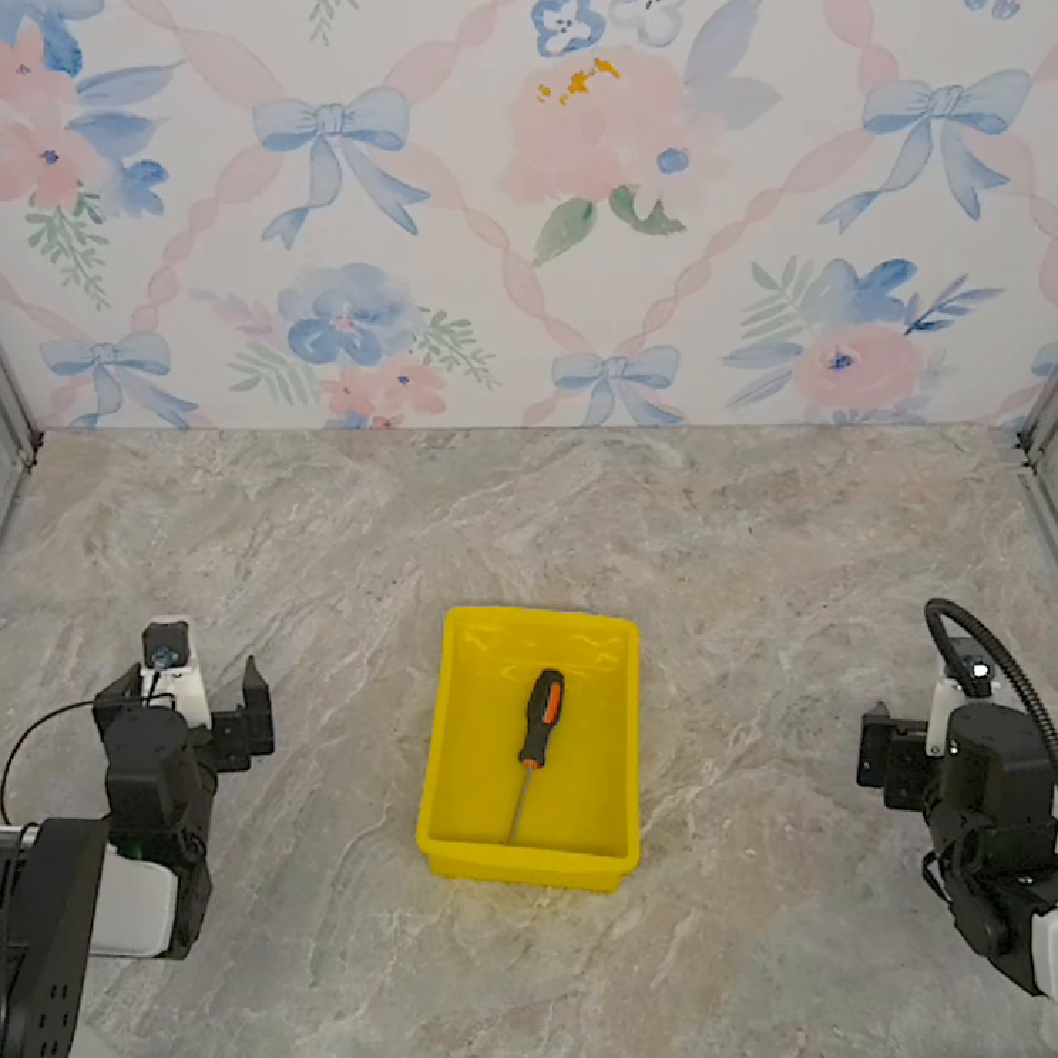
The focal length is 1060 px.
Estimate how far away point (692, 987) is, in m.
0.849
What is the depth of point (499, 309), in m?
1.131
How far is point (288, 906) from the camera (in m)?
0.893
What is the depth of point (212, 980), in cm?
85.2
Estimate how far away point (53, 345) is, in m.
1.167
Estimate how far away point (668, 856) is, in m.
0.917
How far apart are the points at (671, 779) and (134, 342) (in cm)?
72.9
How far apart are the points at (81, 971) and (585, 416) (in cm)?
88.2
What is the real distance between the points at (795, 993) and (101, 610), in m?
0.736
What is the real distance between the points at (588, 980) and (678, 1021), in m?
0.075
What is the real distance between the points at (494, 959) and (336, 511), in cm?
50.4
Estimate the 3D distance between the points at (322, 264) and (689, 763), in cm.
61.3
